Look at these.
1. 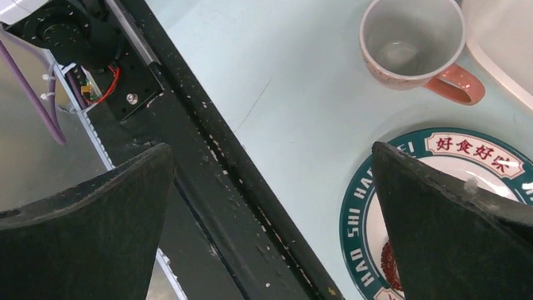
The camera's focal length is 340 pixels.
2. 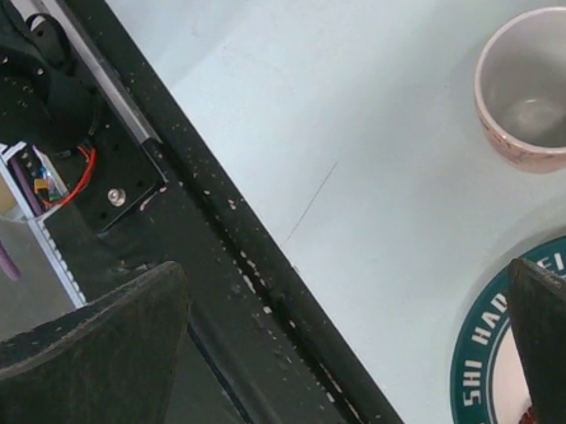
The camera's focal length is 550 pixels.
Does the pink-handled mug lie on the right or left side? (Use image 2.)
right
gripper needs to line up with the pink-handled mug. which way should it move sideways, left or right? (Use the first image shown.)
right
